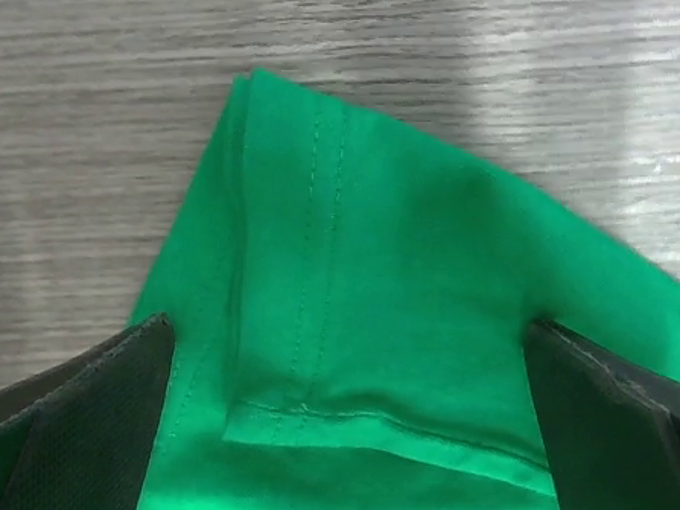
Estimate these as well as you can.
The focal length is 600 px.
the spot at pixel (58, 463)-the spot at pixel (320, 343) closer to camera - the spot at pixel (58, 463)
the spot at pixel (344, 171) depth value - 137 mm
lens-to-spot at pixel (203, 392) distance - 156 mm
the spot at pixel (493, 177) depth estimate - 136 mm
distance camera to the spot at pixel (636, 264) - 143 mm
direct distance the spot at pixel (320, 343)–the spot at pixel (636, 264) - 80 mm
